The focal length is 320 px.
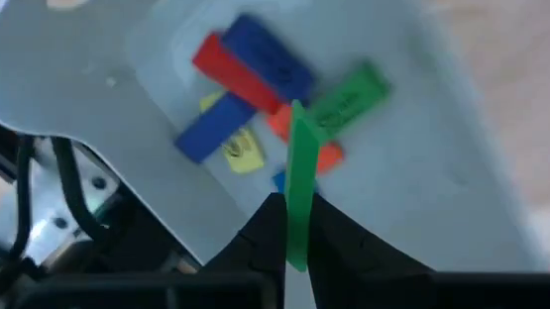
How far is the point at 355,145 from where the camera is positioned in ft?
0.618

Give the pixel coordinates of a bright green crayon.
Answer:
(299, 184)

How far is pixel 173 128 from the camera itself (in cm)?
19.7

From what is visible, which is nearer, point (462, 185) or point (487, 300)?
point (487, 300)

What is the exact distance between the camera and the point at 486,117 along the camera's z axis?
172mm

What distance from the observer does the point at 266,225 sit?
7.9 centimetres

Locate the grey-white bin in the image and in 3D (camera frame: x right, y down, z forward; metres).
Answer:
(421, 160), at (0.085, 0.004, 0.188)

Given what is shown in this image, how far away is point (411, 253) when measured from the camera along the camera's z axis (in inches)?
8.62

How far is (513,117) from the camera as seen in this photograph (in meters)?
0.170

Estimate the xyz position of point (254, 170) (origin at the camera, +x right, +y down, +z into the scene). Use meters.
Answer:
(-0.013, 0.010, 0.204)

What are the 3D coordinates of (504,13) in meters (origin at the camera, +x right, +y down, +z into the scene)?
(0.105, -0.065, 0.149)

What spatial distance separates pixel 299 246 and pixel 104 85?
138 mm

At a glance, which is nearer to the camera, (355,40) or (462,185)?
(355,40)

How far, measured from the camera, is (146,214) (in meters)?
0.191

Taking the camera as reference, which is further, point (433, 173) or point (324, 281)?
point (433, 173)

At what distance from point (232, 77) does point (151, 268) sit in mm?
120

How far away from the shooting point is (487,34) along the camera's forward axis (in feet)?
0.504

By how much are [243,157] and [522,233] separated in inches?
6.96
